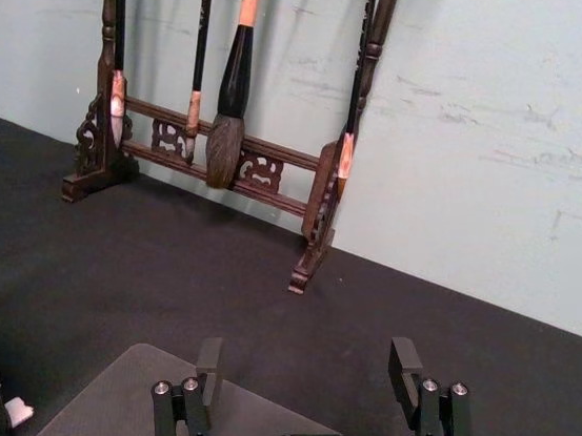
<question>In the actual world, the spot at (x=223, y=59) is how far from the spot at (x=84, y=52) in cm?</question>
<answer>Just about 19.5 centimetres.</answer>
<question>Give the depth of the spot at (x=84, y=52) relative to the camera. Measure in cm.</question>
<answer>About 49.0 centimetres.</answer>
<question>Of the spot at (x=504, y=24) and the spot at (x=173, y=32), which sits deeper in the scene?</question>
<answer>The spot at (x=173, y=32) is deeper.</answer>
